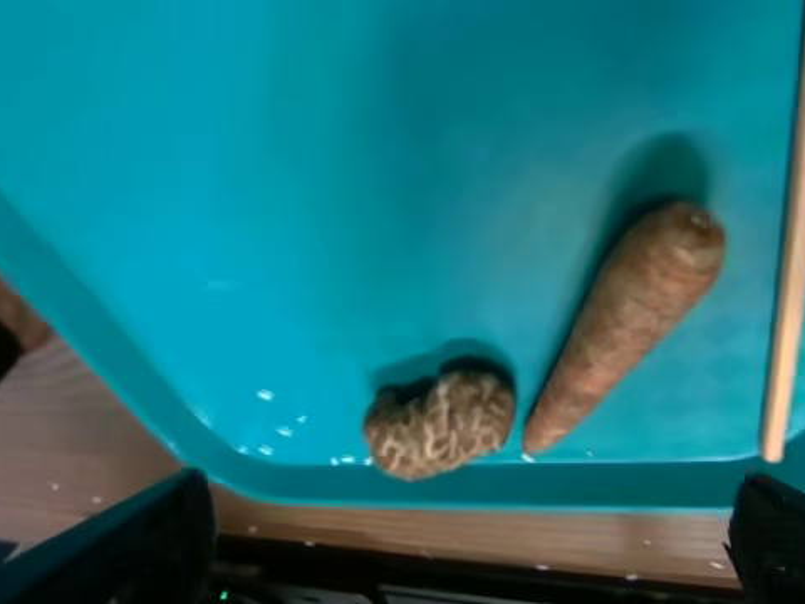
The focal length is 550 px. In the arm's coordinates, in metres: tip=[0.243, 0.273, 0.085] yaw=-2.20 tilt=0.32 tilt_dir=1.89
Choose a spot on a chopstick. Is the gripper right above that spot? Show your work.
Chopstick: pixel (799, 220)
Where the gripper would land: (531, 224)
Offset right in the picture ≈ 0.071 m
Offset up in the picture ≈ 0.012 m
Picture right, in the arm's axes = (cos(yaw), sin(yaw)) = (cos(-2.20), sin(-2.20)) = (-0.589, -0.808)
Picture up, in the arm's axes = (-sin(yaw), cos(yaw)) = (0.808, -0.589)
Move = offset right · picture right + offset up · picture up = 0.071 · (-0.589, -0.808) + 0.012 · (0.808, -0.589) = (-0.032, -0.064) m
Goal = tip + move = (0.243, 0.273) + (-0.032, -0.064) = (0.211, 0.209) m
Length of the move = √((-0.032)² + (-0.064)²) = 0.072 m
Lined up (within 0.02 m)? 0.072 ≥ 0.02, so no
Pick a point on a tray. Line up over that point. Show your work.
Tray: pixel (277, 202)
Where the gripper would land: (531, 224)
Offset right in the picture ≈ -0.084 m
Offset up in the picture ≈ -0.002 m
Picture right, in the arm's axes = (cos(yaw), sin(yaw)) = (cos(-2.20), sin(-2.20)) = (-0.589, -0.808)
Picture up, in the arm's axes = (-sin(yaw), cos(yaw)) = (0.808, -0.589)
Move = offset right · picture right + offset up · picture up = -0.084 · (-0.589, -0.808) + (-0.002) · (0.808, -0.589) = (0.048, 0.069) m
Goal = tip + move = (0.243, 0.273) + (0.048, 0.069) = (0.291, 0.342) m
Length of the move = √(0.048² + 0.069²) = 0.084 m
Lined up before the move (within 0.02 m)? 0.084 ≥ 0.02, so no
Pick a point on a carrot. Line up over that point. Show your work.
Carrot: pixel (628, 324)
Where the gripper would land: (531, 224)
Offset right in the picture ≈ 0.030 m
Offset up in the picture ≈ -0.010 m
Picture right, in the arm's axes = (cos(yaw), sin(yaw)) = (cos(-2.20), sin(-2.20)) = (-0.589, -0.808)
Picture up, in the arm's axes = (-sin(yaw), cos(yaw)) = (0.808, -0.589)
Move = offset right · picture right + offset up · picture up = 0.030 · (-0.589, -0.808) + (-0.010) · (0.808, -0.589) = (-0.026, -0.018) m
Goal = tip + move = (0.243, 0.273) + (-0.026, -0.018) = (0.217, 0.255) m
Length of the move = √((-0.026)² + (-0.018)²) = 0.032 m
Lined up before the move (within 0.02 m)? 0.032 ≥ 0.02, so no
